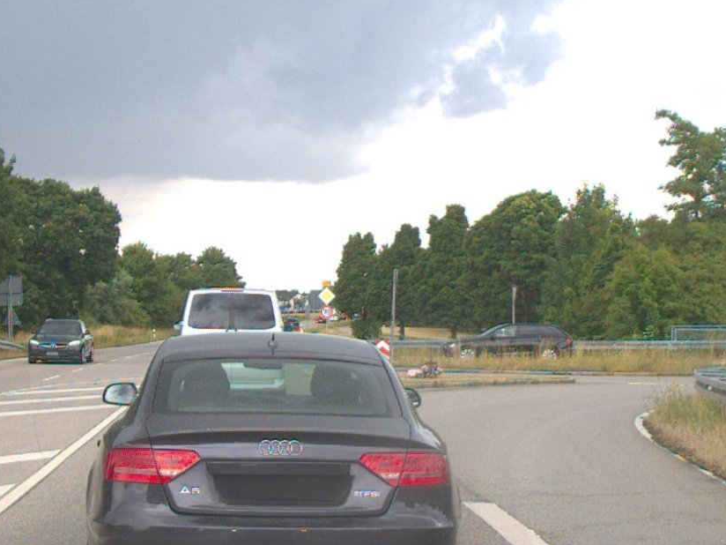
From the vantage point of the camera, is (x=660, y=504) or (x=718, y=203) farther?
(x=718, y=203)

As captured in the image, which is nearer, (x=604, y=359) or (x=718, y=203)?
(x=604, y=359)

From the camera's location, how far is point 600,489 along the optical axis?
12938mm

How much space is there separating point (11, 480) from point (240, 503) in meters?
7.64

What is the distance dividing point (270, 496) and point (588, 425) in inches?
626

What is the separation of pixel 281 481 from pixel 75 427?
13.9 m

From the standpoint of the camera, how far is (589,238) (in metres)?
78.3

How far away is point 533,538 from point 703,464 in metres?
6.23

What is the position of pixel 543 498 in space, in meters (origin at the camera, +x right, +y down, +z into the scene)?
(1.52, 1.83, 12.17)

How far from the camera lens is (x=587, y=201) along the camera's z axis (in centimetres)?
7854

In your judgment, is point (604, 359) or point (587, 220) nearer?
point (604, 359)

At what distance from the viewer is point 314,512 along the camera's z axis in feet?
19.7

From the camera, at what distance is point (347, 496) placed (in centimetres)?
612

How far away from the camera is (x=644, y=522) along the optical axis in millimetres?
10791

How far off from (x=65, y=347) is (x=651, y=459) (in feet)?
111

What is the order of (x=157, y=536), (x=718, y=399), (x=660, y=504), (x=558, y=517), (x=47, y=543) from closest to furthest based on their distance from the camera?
(x=157, y=536) → (x=47, y=543) → (x=558, y=517) → (x=660, y=504) → (x=718, y=399)

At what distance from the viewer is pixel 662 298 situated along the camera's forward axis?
57.1m

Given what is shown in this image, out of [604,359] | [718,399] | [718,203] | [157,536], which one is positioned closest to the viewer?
[157,536]

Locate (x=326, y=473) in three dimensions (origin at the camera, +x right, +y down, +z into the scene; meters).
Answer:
(-0.16, 0.82, 6.12)

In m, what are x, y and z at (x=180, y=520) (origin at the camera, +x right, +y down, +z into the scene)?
(-0.78, 1.01, 6.02)

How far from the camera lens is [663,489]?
1309 cm

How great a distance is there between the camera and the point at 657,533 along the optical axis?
10.2 metres

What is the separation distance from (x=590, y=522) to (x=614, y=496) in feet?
5.72
